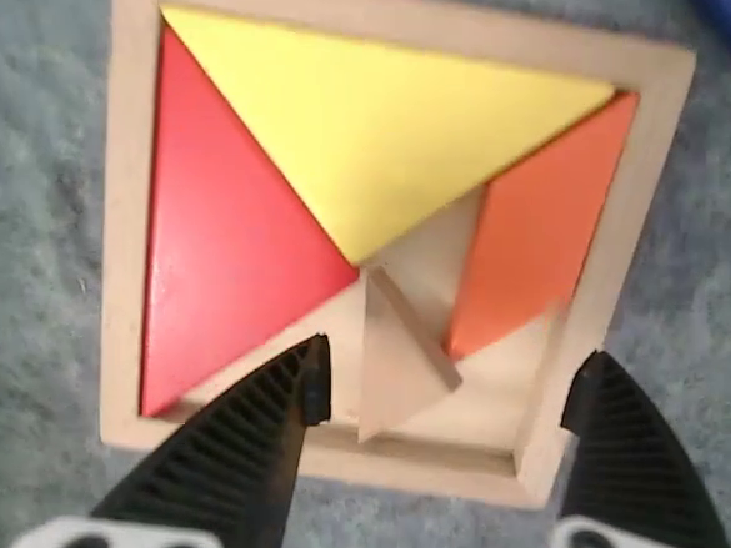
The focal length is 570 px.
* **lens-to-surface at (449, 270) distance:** 14.3 centimetres
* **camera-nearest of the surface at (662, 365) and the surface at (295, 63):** The surface at (295, 63)
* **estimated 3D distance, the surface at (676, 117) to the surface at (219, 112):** 10.2 centimetres
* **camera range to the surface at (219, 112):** 12.9 centimetres
